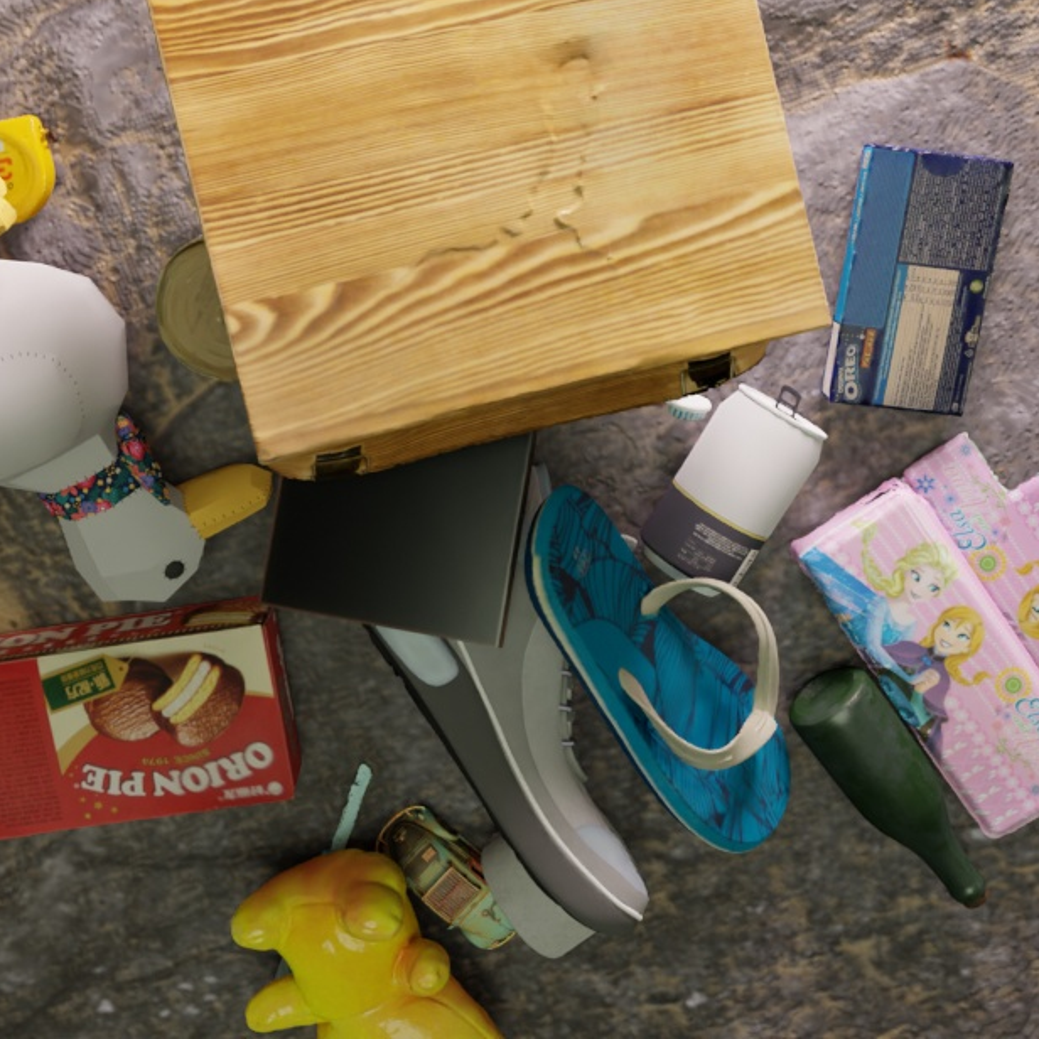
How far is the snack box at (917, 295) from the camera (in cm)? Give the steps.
Edge pixels: (939, 153), (896, 409)
Physical span across the view ≈ 15.0 cm
Span in the image = √((939 - 896)² + (409 - 153)²) = 260 px
Focal length ≈ 1550 px
Depth = focal length × physical span / span in the image = 1550 × 15.0 / 260 = 89.4 cm
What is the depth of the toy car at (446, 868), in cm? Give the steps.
Edge pixels: (392, 817), (513, 938)
Physical span across the view ≈ 10.8 cm
Span in the image = √((513 - 392)² + (938 - 817)²) = 171 px
Depth = focal length × physical span / span in the image = 1550 × 10.8 / 171 = 97.9 cm
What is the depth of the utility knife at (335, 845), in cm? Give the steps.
Edge pixels: (369, 764), (281, 977)
Physical span across the view ≈ 14.8 cm
Span in the image = √((369 - 281)² + (977 - 764)²) = 230 px
Depth = focal length × physical span / span in the image = 1550 × 14.8 / 230 = 99.7 cm
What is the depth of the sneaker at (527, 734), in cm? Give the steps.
Edge pixels: (405, 632), (554, 957)
Physical span across the view ≈ 20.5 cm
Span in the image = √((554 - 405)² + (957 - 632)²) = 358 px
Depth = focal length × physical span / span in the image = 1550 × 20.5 / 358 = 88.8 cm
